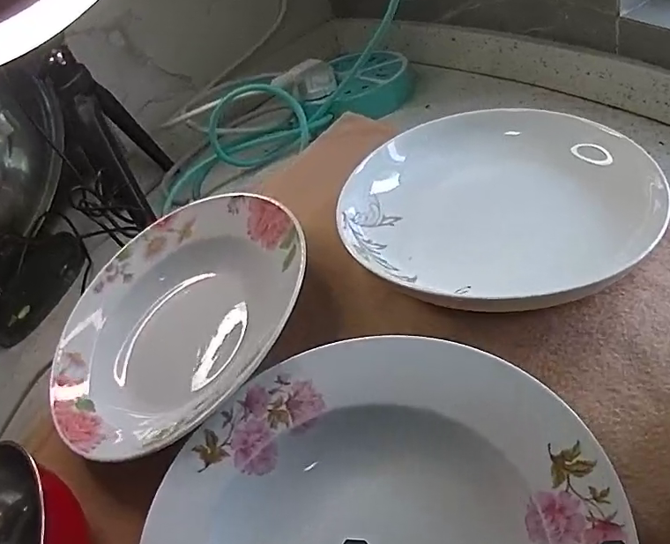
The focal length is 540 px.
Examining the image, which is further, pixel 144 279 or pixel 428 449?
pixel 144 279

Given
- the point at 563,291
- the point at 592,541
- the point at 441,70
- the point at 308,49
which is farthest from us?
the point at 308,49

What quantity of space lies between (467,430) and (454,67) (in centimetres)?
43.9

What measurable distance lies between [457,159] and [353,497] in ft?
0.736

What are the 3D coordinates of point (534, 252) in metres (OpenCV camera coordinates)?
(0.104, -0.013, 0.277)

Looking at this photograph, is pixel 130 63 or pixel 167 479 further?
pixel 130 63

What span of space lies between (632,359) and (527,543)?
10.2 cm

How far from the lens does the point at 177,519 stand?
21.5cm

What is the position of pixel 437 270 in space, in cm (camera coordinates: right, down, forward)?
(5.4, -0.1, 28.6)

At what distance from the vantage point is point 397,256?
29.7 cm

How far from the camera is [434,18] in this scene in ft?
1.727

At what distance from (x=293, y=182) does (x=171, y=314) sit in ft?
0.407

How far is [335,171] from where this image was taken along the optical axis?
1.268ft

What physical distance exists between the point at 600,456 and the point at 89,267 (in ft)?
1.527

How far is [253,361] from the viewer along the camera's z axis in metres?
0.245

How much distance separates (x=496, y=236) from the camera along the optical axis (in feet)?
0.962

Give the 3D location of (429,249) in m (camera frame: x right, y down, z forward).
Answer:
(0.052, -0.012, 0.300)

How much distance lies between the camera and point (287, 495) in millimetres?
219

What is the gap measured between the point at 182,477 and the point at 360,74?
415 millimetres

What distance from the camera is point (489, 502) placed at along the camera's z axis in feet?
0.598

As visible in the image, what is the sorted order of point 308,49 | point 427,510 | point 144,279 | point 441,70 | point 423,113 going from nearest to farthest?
point 427,510, point 144,279, point 423,113, point 441,70, point 308,49

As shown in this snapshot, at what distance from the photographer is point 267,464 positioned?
0.741ft

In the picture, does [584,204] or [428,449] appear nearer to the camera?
[428,449]
